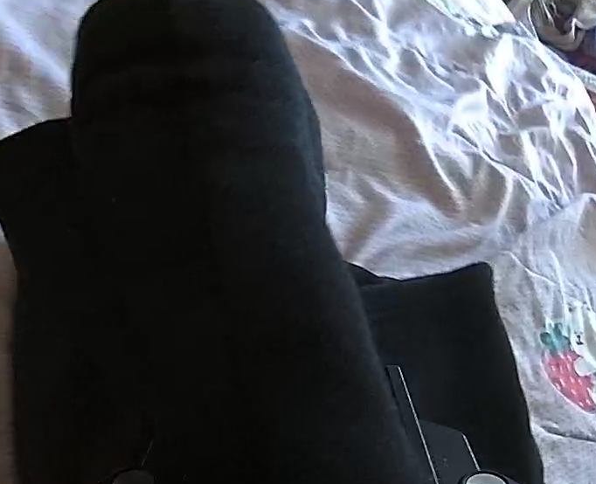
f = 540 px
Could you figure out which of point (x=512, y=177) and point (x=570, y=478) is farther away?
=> Point (x=512, y=177).
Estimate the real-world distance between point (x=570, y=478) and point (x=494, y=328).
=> 118 millimeters.
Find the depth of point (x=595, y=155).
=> 517 millimeters.
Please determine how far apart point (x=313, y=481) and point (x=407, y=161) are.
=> 301 millimeters.
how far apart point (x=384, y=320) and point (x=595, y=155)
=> 399 millimeters.
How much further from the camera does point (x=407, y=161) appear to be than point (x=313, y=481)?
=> 278 millimeters.
